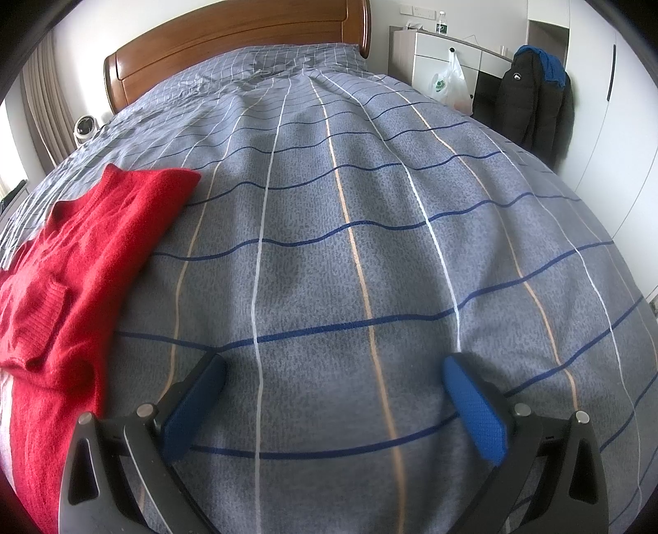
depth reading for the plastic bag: 86.4cm.
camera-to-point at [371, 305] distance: 10.4cm.
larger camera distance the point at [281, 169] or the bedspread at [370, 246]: The point at [281, 169].
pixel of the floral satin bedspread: No floral satin bedspread in this image.
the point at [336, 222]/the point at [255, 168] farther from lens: The point at [255, 168].
